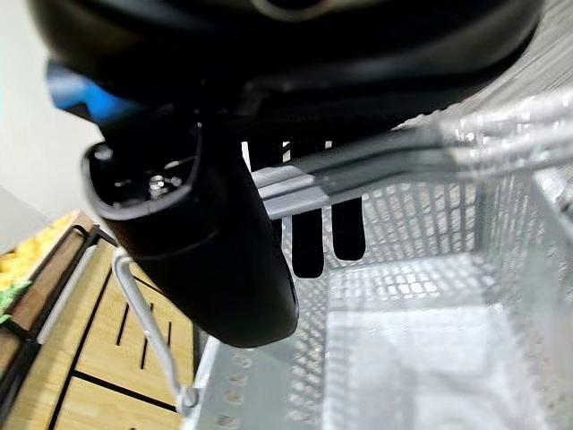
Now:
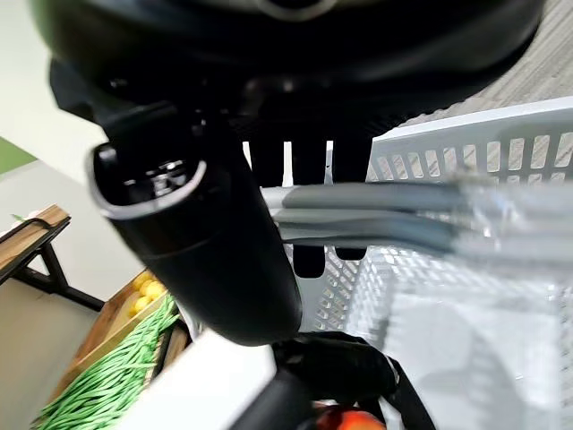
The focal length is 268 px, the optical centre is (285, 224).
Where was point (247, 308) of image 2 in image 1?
on the gripper
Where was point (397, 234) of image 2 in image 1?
moved
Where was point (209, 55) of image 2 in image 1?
on the gripper
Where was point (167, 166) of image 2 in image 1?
moved
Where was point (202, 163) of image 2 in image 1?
moved
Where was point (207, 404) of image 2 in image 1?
out of view
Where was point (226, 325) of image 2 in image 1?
on the gripper
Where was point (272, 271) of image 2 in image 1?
on the gripper
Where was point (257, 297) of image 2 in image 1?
on the gripper
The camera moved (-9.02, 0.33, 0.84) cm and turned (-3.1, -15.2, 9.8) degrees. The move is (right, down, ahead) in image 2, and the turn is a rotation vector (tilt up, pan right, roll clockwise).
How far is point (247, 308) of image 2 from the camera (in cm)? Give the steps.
In image 1: it moves with the camera, so can't triangulate
Estimated depth ≈ 7.3 cm
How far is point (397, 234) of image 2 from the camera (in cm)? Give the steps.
In image 1: it moved, so can't triangulate
Estimated depth ≈ 9.8 cm
